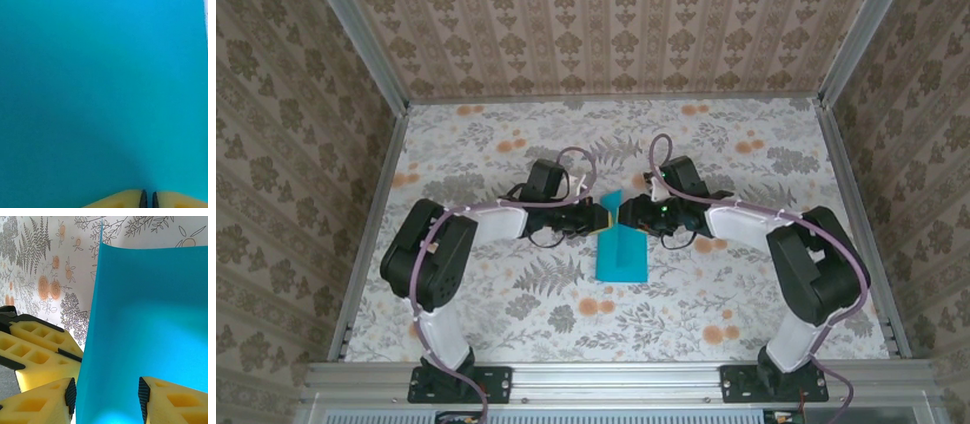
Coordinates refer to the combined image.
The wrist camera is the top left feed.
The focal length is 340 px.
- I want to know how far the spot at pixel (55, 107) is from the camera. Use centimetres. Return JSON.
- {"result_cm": 8.6}
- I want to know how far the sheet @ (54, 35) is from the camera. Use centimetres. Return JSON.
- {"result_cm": 8.0}
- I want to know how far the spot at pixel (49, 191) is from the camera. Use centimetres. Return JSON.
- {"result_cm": 9.2}
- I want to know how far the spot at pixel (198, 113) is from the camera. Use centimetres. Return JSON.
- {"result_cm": 8.8}
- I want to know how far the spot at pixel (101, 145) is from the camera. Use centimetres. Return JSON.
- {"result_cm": 8.9}
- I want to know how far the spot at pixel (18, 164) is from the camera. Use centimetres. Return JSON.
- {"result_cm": 9.2}
